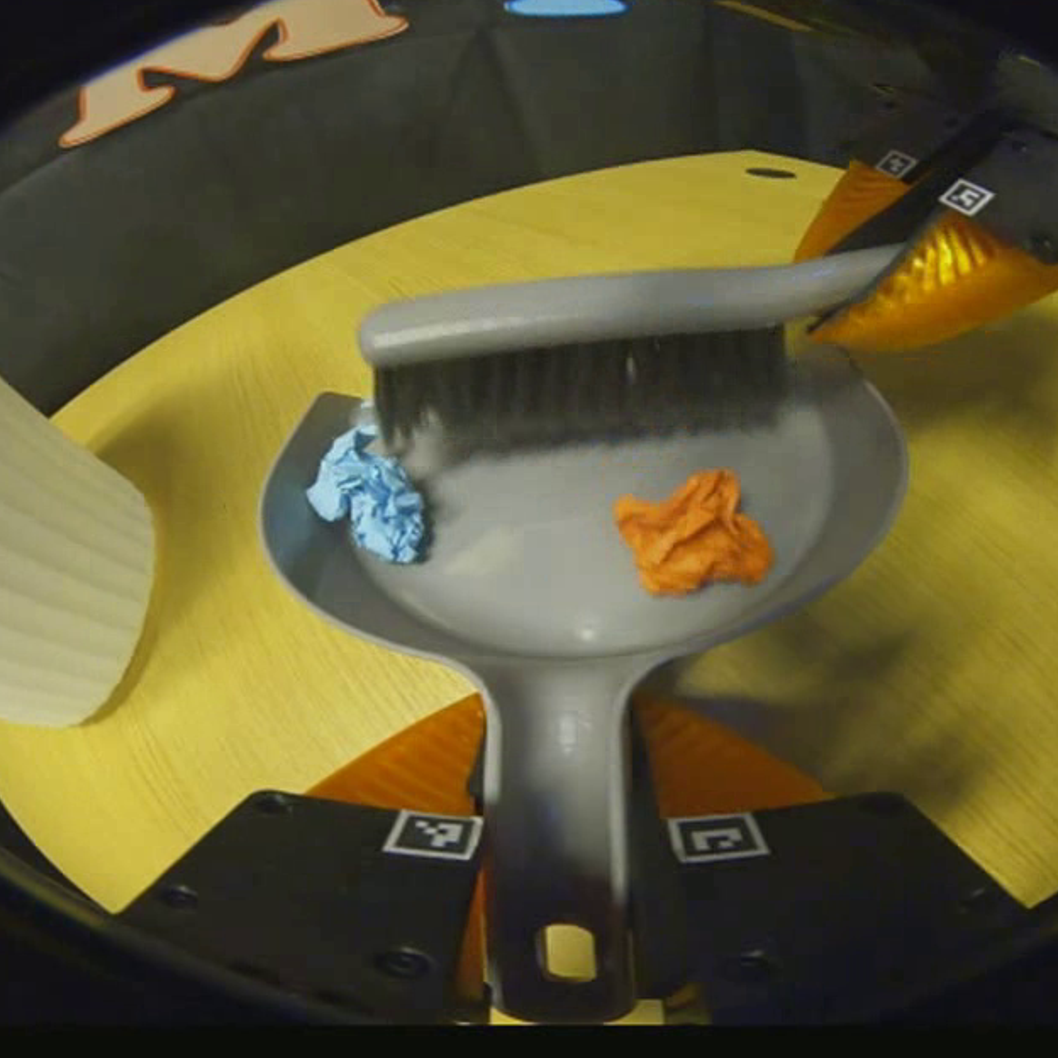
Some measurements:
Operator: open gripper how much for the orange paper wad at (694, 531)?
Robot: About 4.2cm.
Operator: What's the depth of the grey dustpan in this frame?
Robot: About 17.4cm.
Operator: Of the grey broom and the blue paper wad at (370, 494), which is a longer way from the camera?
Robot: The blue paper wad.
